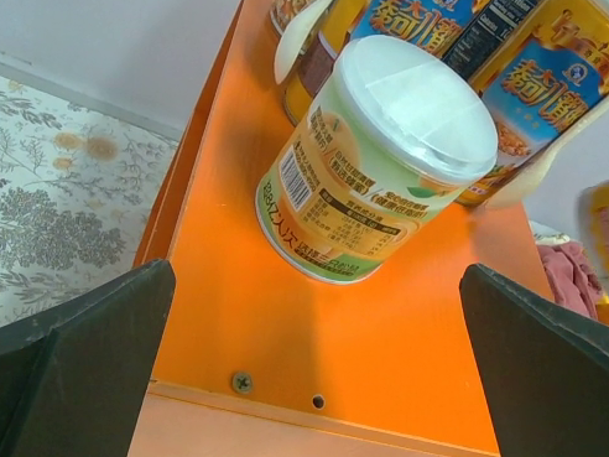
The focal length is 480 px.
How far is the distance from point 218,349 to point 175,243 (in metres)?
0.048

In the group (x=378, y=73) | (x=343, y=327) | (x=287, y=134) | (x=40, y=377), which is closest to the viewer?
(x=40, y=377)

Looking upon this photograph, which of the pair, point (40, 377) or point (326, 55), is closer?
point (40, 377)

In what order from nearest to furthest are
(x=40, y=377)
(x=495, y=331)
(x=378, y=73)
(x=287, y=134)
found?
(x=40, y=377) < (x=495, y=331) < (x=378, y=73) < (x=287, y=134)

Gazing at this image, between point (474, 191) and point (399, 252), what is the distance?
8.2 centimetres

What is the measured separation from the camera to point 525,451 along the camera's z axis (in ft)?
0.329

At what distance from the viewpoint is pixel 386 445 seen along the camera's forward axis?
20.3 cm

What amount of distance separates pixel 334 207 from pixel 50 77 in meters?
0.629

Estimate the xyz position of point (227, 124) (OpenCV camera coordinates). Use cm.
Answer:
(-4.1, -5.5, 25.4)

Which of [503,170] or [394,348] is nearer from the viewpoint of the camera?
[394,348]

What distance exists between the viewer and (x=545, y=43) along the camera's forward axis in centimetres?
24.3

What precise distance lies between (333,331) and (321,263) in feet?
0.099

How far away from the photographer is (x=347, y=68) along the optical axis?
0.173 metres

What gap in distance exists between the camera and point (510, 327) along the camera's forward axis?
4.23 inches

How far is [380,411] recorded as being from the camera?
19.9cm

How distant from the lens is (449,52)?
0.326 m

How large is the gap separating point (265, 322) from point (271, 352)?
1.3 centimetres

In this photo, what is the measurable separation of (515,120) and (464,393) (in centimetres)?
15.1

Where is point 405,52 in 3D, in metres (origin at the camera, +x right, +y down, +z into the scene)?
(0.042, -0.073, 0.196)

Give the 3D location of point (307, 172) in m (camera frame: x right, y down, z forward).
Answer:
(0.001, -0.023, 0.194)

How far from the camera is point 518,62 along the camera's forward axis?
0.256 meters

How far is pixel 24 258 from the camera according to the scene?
1.694 feet

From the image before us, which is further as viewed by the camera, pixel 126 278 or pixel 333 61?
pixel 333 61
